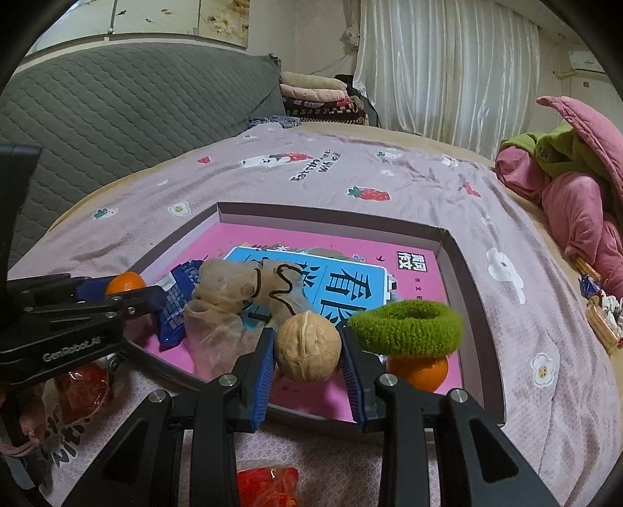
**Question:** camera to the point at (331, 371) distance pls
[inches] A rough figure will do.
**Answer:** 4 inches.

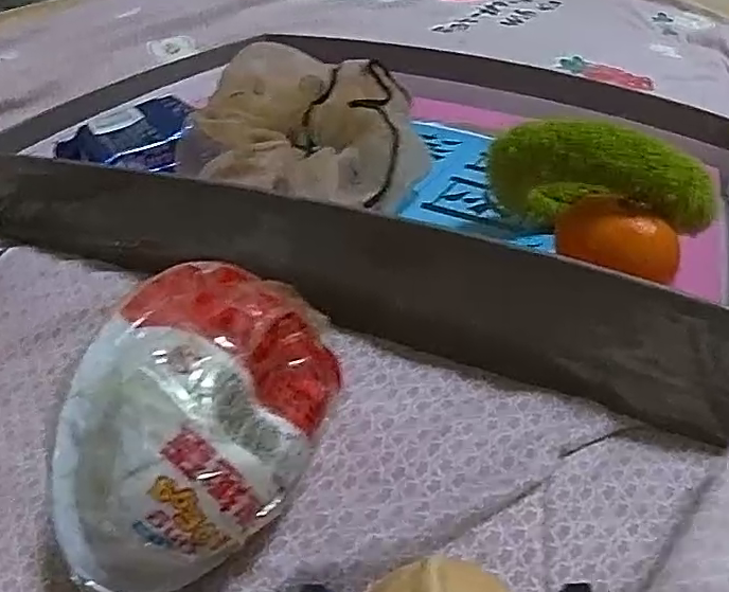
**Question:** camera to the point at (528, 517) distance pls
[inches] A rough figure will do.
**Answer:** 5 inches.

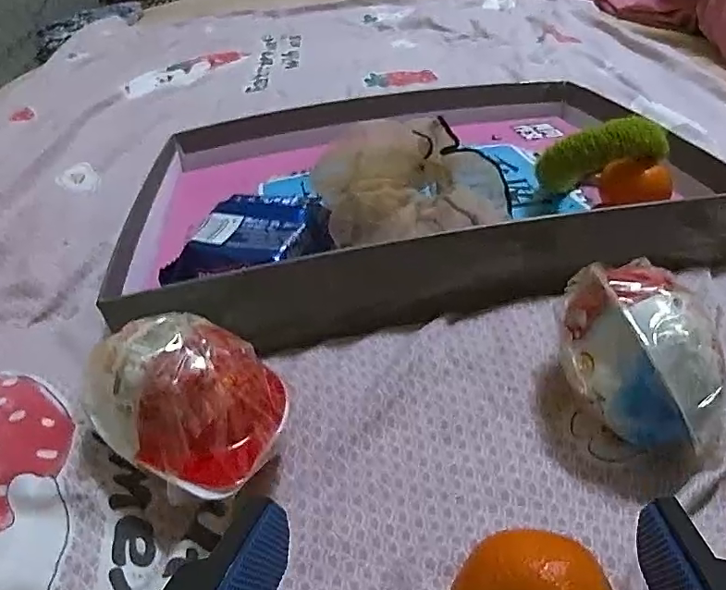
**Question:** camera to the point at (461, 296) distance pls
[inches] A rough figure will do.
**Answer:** 9 inches.

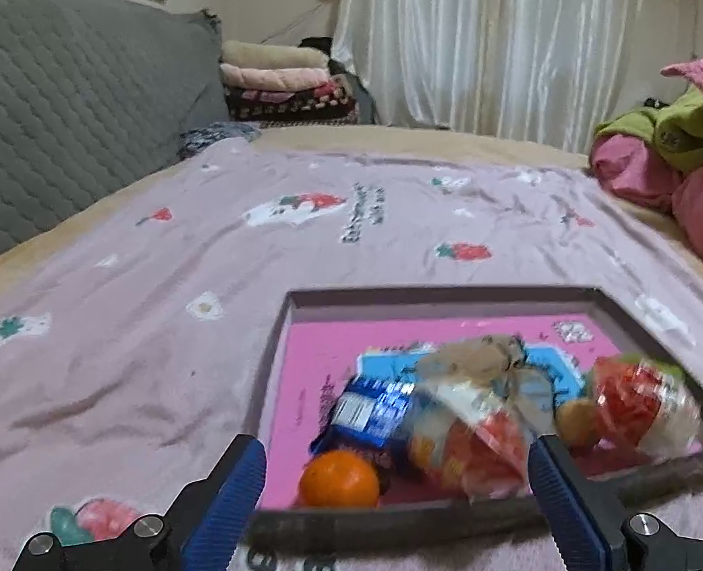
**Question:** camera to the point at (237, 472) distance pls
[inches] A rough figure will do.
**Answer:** 4 inches.

